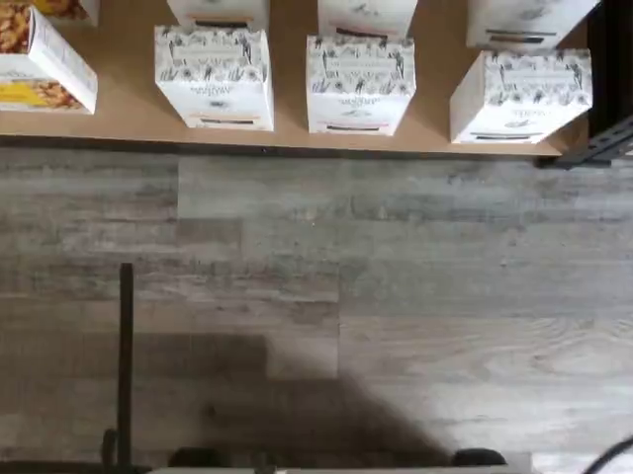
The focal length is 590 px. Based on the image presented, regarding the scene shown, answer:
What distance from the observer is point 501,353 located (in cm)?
89.0

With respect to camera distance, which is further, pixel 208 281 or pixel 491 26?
pixel 208 281

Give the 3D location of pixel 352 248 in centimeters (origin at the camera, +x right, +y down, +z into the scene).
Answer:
(4.2, 0.1, 90.1)

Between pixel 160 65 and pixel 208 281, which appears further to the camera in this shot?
pixel 208 281

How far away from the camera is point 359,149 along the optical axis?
84.7 cm

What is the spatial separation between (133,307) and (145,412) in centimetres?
15.4

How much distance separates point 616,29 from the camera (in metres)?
0.837

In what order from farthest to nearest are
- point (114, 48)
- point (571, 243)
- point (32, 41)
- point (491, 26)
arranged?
point (571, 243) → point (114, 48) → point (491, 26) → point (32, 41)

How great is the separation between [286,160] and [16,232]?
1.369ft

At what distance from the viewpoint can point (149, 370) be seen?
882mm

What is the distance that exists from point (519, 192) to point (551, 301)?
172 mm

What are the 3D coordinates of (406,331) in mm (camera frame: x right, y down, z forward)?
(121, 125, 891)

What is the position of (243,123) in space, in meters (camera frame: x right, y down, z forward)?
(-0.111, -0.169, 0.813)

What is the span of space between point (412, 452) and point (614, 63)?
2.031 feet

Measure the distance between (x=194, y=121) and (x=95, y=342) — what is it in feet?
1.175

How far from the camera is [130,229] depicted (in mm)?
900

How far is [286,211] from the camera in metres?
0.905

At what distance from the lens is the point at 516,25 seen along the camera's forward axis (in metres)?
0.774

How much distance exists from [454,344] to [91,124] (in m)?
0.611

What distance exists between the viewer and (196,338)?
2.910 ft

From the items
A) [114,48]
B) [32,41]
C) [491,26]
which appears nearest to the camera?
[32,41]

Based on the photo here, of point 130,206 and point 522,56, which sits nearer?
point 522,56

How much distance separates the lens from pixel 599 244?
2.983 ft
